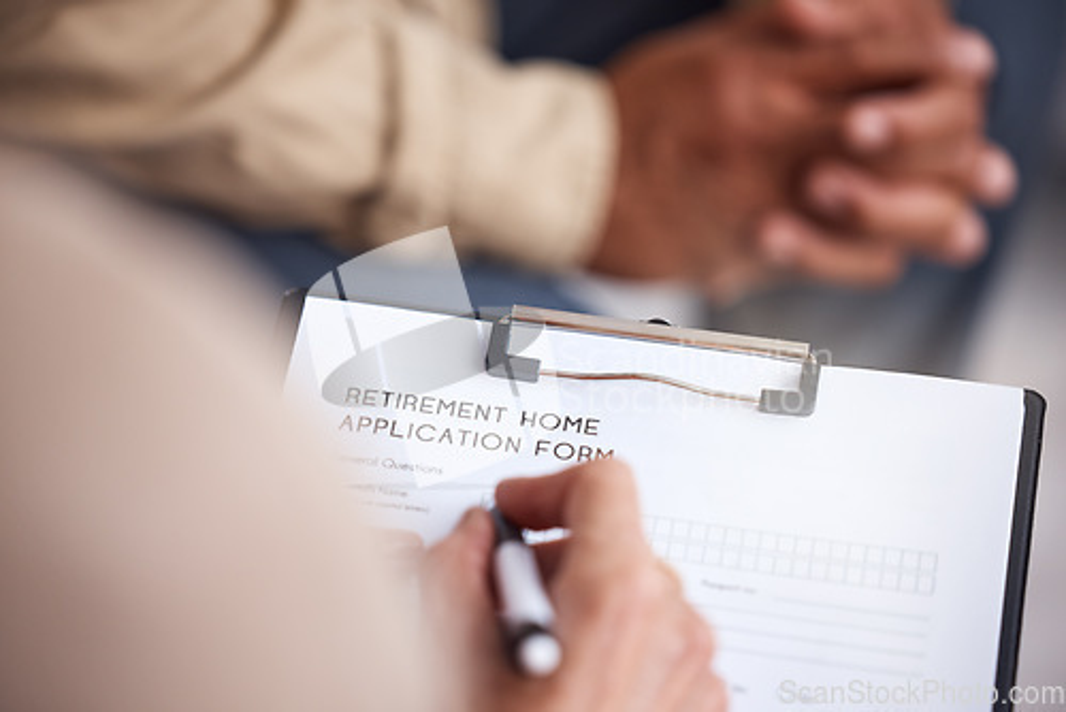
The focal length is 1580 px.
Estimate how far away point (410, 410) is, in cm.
50.2
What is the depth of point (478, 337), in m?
0.507
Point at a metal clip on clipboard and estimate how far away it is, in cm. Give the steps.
Pixel: (655, 333)
Opposite edges: (489, 337), (817, 376)
Span in pixels = √((817 - 489)² + (376 - 337)²) = 330 px
True span ≈ 10.5 cm
Depth = focal length · true span / span in pixels = 1580 · 10.5 / 330 = 50.3 cm
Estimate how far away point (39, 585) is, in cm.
27.9
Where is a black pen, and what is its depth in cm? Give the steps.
Pixel: (523, 602)
Opposite edges: (495, 508), (542, 676)
Span in pixels = √((542 - 495)² + (676 - 508)²) = 174 px
True span ≈ 4.5 cm
Depth = focal length · true span / span in pixels = 1580 · 4.5 / 174 = 40.9 cm
